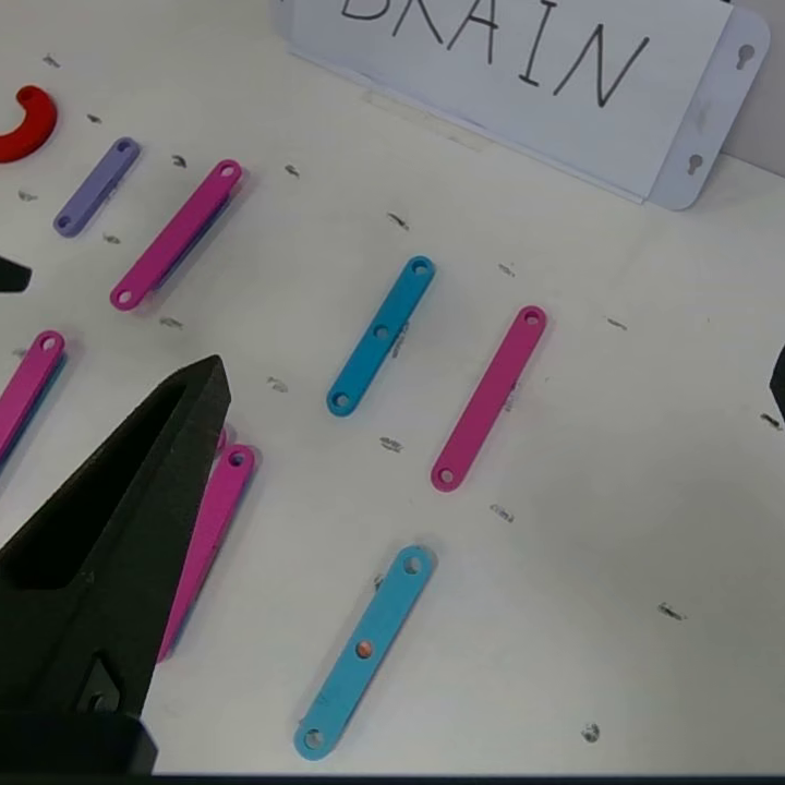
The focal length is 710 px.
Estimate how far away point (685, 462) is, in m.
0.408
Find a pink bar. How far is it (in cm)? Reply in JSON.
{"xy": [520, 341], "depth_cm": 43.4}
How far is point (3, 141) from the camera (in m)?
0.523
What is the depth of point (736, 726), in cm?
35.7
